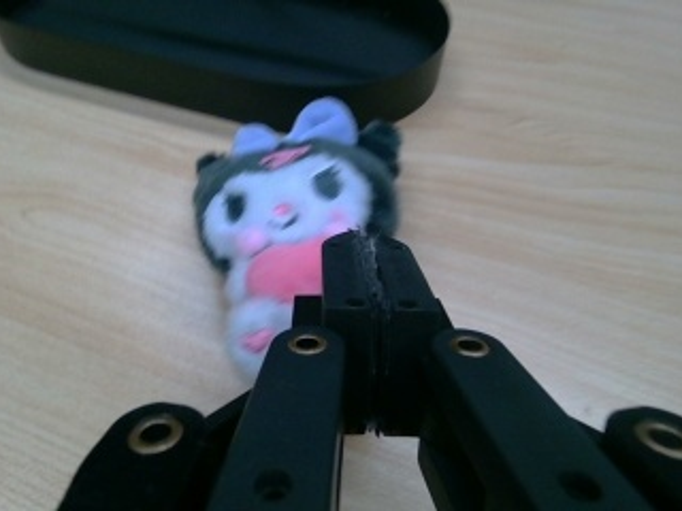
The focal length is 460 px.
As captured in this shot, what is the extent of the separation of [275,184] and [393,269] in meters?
0.068

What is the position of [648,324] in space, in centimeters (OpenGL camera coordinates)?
(11.8, -2.7, -18.1)

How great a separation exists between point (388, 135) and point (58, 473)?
0.165m

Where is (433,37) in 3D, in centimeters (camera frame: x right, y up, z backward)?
(5.8, 13.7, -29.1)

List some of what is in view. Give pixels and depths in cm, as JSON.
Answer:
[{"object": "plush toy", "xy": [288, 213], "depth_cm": 14.5}]

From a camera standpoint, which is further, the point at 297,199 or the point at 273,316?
the point at 297,199

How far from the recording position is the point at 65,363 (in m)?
0.156

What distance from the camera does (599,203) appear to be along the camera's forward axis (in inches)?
8.73

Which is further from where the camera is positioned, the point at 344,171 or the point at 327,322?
the point at 344,171

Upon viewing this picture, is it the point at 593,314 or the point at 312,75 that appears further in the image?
the point at 312,75

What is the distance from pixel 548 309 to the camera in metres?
0.183

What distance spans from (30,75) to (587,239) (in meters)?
0.313

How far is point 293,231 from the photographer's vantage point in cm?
14.3

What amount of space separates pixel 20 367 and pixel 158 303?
0.050 metres

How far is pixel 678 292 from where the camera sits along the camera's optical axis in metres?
0.192

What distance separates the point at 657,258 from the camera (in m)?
0.202

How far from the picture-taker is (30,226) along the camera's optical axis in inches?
7.62

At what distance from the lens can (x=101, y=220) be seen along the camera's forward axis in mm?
198
